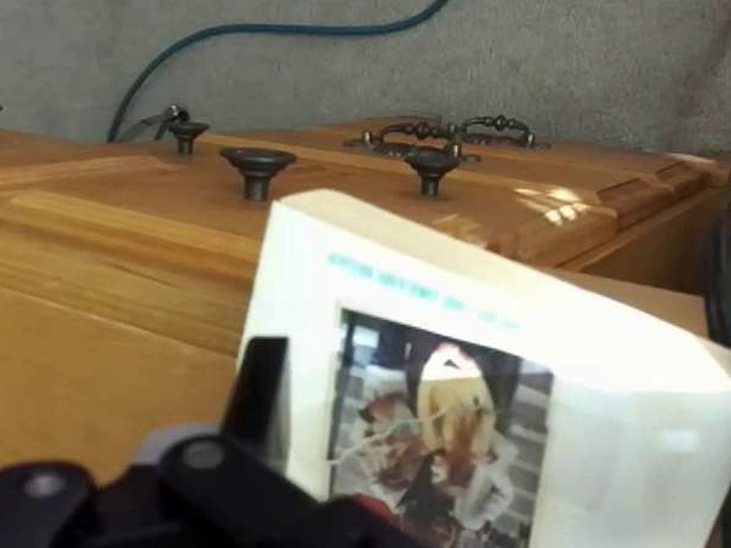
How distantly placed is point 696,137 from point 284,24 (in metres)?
0.53

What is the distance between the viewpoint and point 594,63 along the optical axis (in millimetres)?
927

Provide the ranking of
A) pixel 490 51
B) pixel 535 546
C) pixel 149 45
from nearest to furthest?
pixel 535 546 → pixel 490 51 → pixel 149 45

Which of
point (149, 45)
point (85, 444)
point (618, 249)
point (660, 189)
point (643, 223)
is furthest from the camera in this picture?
point (149, 45)

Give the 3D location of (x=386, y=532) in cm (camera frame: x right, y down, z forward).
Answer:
(0.2, 2.7, 9.2)

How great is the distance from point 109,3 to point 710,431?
1.28m

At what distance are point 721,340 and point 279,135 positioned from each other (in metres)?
0.58

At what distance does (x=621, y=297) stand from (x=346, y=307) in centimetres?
14.1

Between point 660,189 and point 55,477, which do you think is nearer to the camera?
point 55,477

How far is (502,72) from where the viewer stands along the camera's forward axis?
98.2 centimetres

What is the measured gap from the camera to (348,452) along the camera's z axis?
18.7 cm

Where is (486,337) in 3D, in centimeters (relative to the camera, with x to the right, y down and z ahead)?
(2.3, 1.2, 17.0)

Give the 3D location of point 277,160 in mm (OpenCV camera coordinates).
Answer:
(-35, -45, 354)

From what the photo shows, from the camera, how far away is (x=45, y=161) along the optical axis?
16.49 inches

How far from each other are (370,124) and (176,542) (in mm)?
811

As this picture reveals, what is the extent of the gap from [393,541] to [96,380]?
0.20 m

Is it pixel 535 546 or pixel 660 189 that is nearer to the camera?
pixel 535 546

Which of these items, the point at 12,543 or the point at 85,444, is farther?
the point at 85,444

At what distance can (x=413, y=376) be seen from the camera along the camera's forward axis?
7.03 inches

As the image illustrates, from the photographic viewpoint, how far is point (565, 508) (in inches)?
6.54

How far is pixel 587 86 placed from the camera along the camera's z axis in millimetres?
934

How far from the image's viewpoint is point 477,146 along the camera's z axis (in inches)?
29.52

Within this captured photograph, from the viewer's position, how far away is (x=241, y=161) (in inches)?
13.86
